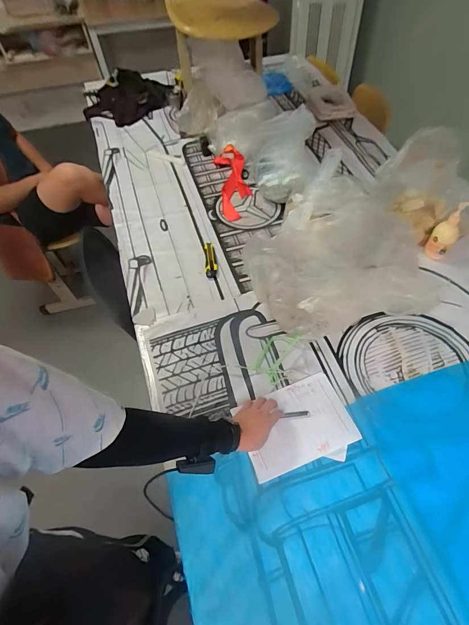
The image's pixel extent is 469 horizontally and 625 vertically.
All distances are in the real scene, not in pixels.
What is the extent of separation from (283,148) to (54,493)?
137.4cm

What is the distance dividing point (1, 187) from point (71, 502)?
1.352 metres

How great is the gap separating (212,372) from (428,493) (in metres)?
0.585

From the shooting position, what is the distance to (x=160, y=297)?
1.064 meters

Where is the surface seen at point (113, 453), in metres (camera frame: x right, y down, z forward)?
(-0.180, 0.218, 0.476)

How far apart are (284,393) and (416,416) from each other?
12.87 inches

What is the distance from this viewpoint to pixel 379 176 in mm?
1165

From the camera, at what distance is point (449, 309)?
921 millimetres

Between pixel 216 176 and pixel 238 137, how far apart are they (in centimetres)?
18.3

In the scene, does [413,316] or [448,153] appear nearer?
[413,316]

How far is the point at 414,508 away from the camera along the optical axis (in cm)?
59.9

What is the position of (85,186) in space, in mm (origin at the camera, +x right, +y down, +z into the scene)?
(-562, -459, 1420)

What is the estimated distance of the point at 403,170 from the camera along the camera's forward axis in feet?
3.618

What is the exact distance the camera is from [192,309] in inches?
39.52

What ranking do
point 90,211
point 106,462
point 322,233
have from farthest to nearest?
point 90,211, point 322,233, point 106,462

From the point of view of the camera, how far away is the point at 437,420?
70.7cm

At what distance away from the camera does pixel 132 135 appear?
5.470 feet

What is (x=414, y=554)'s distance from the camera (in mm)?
547

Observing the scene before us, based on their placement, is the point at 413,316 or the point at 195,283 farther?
the point at 195,283

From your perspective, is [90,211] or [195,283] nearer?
[195,283]

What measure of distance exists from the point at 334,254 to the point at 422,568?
2.681ft

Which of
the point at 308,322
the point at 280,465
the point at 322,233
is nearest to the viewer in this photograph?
the point at 280,465

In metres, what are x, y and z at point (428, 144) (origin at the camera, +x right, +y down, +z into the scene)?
(0.623, -0.514, 1.076)
